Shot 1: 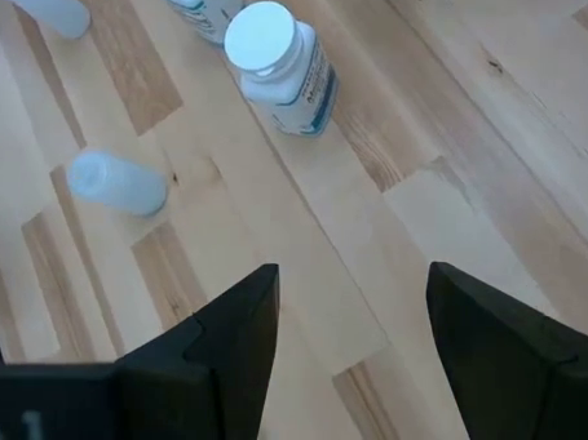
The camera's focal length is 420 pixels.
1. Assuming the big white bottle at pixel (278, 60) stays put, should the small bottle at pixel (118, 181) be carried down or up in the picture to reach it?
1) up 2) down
1)
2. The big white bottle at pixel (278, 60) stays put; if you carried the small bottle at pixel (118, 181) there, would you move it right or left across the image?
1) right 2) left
1)
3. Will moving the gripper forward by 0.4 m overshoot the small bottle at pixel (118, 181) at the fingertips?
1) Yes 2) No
1)
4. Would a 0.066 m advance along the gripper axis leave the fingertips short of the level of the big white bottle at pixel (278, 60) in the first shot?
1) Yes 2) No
1)
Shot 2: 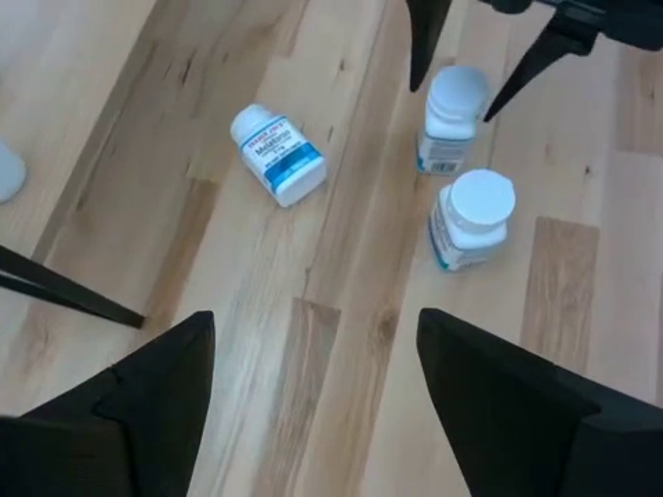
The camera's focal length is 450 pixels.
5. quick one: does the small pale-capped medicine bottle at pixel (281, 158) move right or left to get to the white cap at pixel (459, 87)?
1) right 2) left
1)
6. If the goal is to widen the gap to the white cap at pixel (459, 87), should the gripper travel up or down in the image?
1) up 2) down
2)
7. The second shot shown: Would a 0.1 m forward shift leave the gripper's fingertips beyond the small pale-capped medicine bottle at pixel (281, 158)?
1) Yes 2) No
2)
